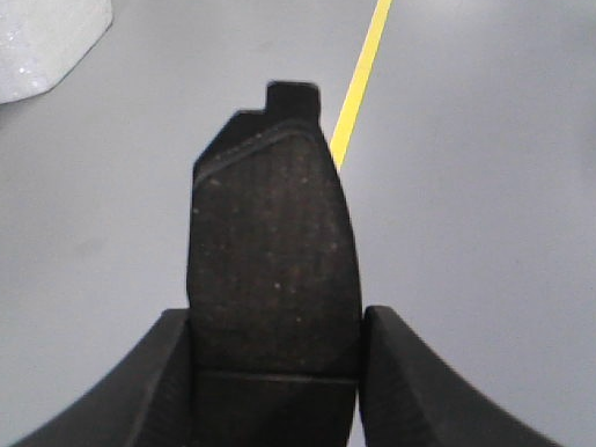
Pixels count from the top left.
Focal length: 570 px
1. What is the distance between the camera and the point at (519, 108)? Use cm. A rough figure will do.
173
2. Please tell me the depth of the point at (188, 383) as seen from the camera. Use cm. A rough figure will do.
11
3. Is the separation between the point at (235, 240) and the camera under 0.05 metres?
No
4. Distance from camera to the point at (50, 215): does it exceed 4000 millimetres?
No
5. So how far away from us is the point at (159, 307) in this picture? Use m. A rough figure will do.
1.36
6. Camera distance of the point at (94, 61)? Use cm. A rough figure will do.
227
